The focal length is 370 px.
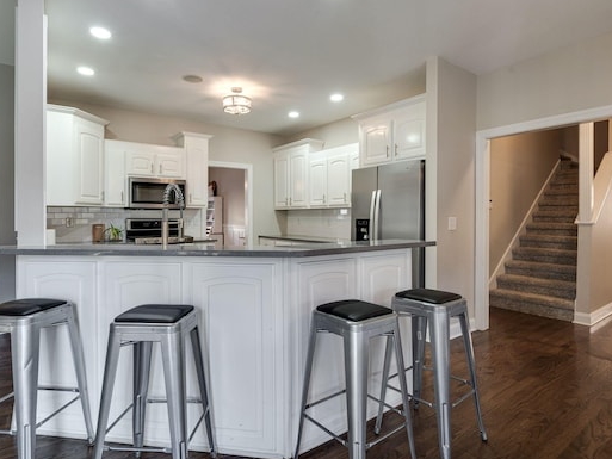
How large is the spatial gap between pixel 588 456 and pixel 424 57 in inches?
124

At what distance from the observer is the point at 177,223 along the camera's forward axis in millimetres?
5137

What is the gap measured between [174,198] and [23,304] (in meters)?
3.37

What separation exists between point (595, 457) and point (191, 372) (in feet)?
6.67

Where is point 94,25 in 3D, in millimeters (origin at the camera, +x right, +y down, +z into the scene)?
(-1643, -1585, 2761)

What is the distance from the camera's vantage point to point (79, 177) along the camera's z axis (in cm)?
408

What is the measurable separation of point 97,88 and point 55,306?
3294 mm

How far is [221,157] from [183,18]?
3134 mm

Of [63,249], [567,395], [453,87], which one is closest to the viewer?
[63,249]

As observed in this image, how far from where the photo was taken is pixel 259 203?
6197mm

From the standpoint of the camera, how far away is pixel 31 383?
60.9 inches

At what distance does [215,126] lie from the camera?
5693mm

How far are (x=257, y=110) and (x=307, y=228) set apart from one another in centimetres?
213

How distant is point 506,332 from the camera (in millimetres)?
3870

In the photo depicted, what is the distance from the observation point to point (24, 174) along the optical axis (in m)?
2.07

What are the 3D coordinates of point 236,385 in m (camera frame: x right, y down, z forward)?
(-0.35, 0.78, 1.83)

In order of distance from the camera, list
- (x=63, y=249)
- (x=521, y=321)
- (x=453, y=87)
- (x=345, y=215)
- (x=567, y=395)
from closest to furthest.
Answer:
(x=63, y=249) < (x=567, y=395) < (x=453, y=87) < (x=521, y=321) < (x=345, y=215)

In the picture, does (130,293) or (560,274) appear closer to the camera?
(130,293)

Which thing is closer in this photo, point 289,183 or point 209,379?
point 209,379

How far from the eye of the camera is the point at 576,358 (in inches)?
124

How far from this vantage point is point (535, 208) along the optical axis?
20.1 ft

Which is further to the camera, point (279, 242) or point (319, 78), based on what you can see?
point (279, 242)

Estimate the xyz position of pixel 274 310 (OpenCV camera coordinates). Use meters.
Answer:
(-0.15, 0.39, 1.79)
